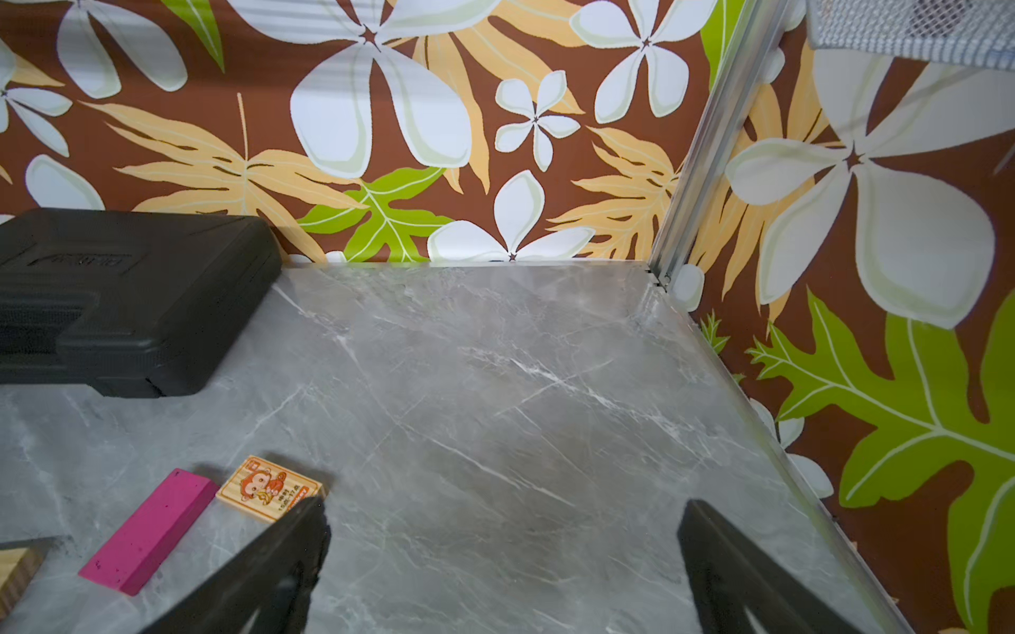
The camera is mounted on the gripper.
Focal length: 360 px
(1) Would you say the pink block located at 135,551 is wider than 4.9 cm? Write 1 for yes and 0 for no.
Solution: 0
